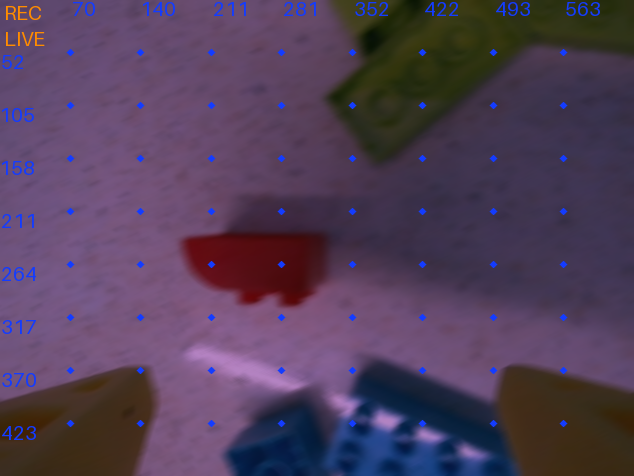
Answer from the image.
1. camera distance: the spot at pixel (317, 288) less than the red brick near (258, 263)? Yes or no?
no
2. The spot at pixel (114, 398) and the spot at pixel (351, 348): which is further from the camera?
the spot at pixel (351, 348)
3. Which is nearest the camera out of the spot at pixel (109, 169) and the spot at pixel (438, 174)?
the spot at pixel (438, 174)
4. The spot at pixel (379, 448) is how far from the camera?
about 14.0 cm
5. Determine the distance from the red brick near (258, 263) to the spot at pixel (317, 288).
about 3.7 cm
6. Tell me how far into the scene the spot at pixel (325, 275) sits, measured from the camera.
about 15.9 cm
